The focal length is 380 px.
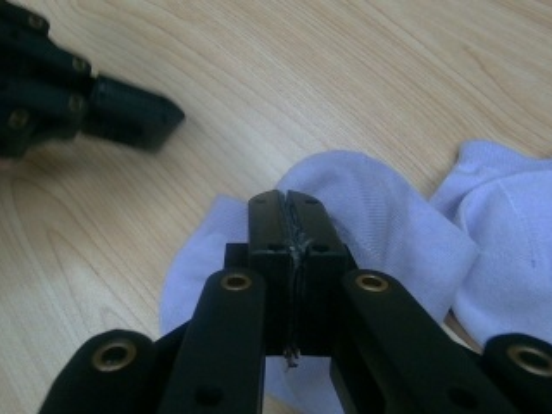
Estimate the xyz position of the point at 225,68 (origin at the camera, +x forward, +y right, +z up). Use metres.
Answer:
(0.208, -0.029, 0.078)

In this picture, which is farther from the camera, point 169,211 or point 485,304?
point 169,211

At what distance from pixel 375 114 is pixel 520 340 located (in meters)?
0.15

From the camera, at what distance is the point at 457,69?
8.05 inches

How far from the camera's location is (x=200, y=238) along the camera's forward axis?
164mm

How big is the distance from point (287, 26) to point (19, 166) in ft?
0.55

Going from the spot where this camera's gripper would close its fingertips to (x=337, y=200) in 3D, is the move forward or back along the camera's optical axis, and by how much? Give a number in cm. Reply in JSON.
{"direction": "forward", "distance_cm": 3.7}

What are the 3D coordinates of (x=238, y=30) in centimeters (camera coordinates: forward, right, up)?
(21.8, -2.2, 10.4)

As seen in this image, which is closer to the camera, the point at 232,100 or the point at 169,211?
the point at 169,211

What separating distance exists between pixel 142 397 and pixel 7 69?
0.14 metres

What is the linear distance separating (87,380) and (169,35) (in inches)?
8.42

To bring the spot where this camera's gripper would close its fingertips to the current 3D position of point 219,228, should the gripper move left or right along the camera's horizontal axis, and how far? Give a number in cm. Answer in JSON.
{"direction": "left", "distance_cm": 2.4}

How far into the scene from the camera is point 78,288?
160 millimetres

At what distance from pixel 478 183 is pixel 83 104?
16.7 centimetres

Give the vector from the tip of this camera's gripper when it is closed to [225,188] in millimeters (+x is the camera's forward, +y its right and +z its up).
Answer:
(66, -24, 15)

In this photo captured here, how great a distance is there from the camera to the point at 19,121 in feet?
0.42

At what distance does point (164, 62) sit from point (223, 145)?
0.07m

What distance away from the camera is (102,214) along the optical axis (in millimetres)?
174

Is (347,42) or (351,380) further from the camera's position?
(347,42)

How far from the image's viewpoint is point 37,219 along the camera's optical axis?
0.567 feet

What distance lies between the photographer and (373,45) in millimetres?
212

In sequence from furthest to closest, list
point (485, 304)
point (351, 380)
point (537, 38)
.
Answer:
point (537, 38) > point (485, 304) > point (351, 380)

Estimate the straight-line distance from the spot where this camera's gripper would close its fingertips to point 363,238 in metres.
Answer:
0.04

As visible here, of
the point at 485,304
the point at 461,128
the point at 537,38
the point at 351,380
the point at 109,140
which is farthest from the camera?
the point at 537,38

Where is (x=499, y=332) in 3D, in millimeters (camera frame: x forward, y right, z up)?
(142, 80, -45)

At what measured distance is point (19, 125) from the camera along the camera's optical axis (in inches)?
5.09

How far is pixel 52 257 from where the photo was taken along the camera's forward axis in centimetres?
16.6
